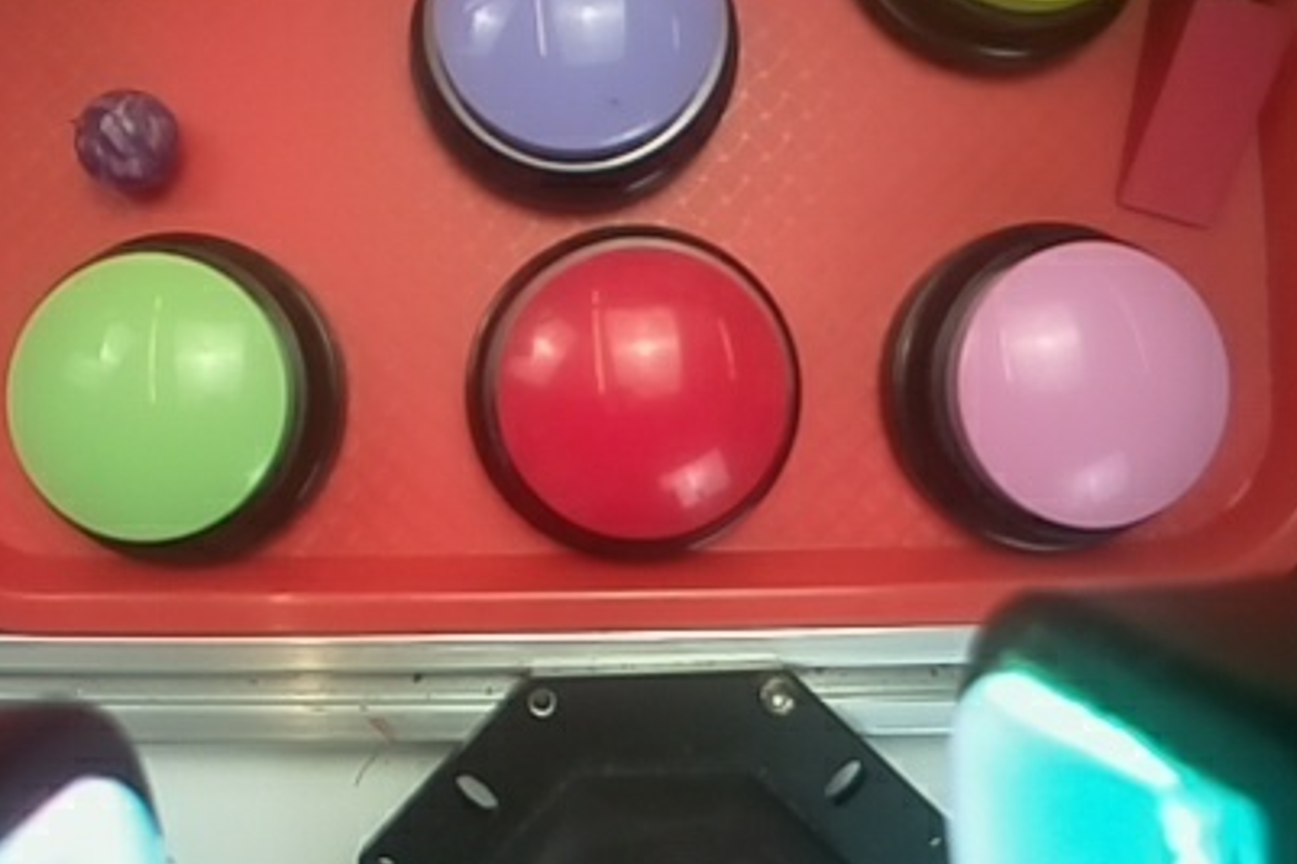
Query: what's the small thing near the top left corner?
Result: a small dark purple ball
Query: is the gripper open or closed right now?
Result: it's open
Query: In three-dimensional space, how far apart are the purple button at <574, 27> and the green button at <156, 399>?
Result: 134 millimetres
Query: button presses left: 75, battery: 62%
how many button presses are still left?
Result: there are 75 button presses left.
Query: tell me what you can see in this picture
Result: a red tray holding several big domed buttons in different colours, a small purple ball and a reddish-pink strip, with parts of a gripper at the bottom.
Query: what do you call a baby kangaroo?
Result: a baby kangaroo is called a joey.
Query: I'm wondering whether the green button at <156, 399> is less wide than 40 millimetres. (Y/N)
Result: N
